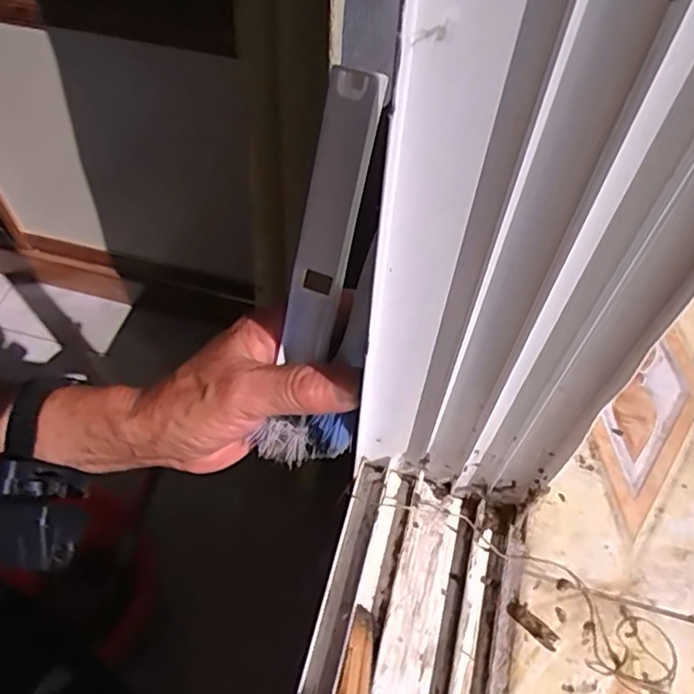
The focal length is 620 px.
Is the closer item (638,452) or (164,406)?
(164,406)

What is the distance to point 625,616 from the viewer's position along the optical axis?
0.270m

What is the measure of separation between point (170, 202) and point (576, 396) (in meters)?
1.205

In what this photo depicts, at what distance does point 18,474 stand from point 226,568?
1.099 m

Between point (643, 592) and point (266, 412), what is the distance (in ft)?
0.608

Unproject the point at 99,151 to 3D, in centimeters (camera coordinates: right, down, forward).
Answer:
(-51.2, -40.4, 128.2)

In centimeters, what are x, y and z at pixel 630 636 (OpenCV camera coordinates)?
(12.1, 12.4, 26.5)

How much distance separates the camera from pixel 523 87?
5.57 inches

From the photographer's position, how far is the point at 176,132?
116.7cm

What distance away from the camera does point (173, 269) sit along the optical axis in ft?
4.504

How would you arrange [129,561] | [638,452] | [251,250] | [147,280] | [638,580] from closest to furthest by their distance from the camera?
1. [638,580]
2. [638,452]
3. [129,561]
4. [251,250]
5. [147,280]

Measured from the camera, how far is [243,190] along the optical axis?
3.827 feet

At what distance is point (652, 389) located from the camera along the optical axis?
33.2cm

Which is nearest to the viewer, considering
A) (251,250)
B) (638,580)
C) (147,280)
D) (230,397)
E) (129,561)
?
(230,397)

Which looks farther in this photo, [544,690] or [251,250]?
[251,250]

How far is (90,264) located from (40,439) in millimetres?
1235

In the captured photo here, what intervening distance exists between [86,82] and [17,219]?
361mm

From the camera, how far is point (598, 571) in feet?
0.916

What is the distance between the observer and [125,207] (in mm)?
1336

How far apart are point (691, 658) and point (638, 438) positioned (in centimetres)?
10.0

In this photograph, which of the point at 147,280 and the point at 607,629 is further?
the point at 147,280

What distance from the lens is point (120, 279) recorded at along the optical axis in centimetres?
144.7

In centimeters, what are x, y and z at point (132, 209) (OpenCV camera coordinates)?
(-46.2, -29.6, 133.2)
